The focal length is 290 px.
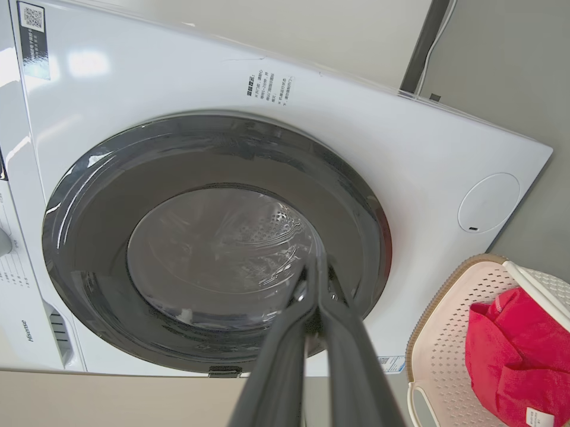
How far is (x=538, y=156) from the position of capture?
17.85 inches

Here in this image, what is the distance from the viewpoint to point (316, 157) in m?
0.381

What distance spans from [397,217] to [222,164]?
0.956 ft

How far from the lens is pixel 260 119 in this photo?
0.376 m

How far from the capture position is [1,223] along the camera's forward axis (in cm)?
47.4

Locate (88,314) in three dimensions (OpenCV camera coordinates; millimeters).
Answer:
(-322, 166, 494)

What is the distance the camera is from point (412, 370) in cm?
49.6

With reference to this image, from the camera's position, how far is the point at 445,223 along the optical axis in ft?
1.608

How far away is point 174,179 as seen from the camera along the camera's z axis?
38.6 cm

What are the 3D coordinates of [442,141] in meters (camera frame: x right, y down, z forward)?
(0.239, -0.110, 0.429)

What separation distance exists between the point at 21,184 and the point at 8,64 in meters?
0.157

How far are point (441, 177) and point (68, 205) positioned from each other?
1.742ft

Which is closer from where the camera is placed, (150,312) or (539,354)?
(539,354)

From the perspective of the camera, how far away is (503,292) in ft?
1.391

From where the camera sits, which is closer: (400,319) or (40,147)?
(40,147)

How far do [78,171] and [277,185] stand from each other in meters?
0.241

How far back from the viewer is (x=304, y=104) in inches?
15.45

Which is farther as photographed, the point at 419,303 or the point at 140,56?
the point at 419,303

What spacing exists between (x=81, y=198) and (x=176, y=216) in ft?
0.372

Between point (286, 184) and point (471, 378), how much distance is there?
465 mm

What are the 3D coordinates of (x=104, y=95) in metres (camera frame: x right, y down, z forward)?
(-0.222, -0.146, 0.392)
